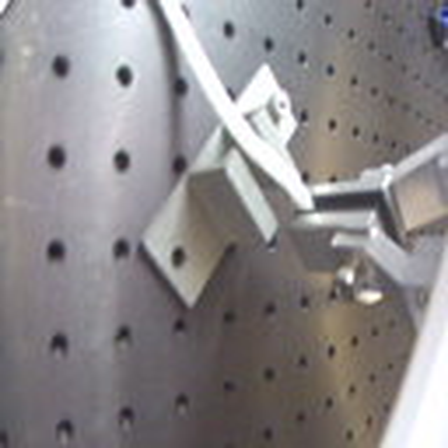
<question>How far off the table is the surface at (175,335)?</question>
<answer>Its height is 0.0 cm.</answer>
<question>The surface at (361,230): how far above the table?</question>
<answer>It's 6.6 cm up.</answer>
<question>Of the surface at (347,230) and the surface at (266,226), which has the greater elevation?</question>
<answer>The surface at (347,230) is higher.</answer>
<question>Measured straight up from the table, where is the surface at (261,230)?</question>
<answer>It's 2.8 cm up.</answer>
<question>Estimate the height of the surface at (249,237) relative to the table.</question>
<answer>Its height is 1.9 cm.</answer>
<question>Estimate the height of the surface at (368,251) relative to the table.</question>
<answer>It's 7.1 cm up.</answer>
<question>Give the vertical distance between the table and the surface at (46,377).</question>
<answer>It's 0.0 cm up.</answer>
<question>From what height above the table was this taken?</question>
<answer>It's 12.9 cm up.</answer>
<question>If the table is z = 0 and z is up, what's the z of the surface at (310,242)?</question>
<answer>Its height is 4.2 cm.</answer>
